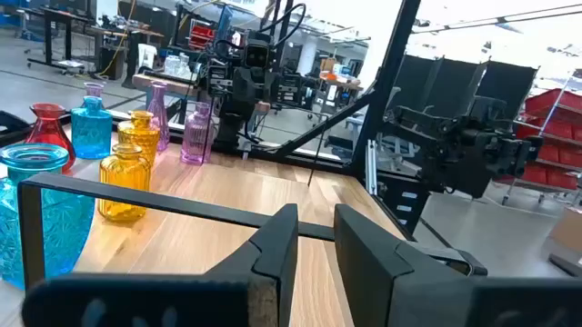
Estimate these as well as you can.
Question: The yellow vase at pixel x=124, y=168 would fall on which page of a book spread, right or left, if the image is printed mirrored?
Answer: right

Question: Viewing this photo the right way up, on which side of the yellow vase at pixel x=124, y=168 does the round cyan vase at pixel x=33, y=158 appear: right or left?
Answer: left

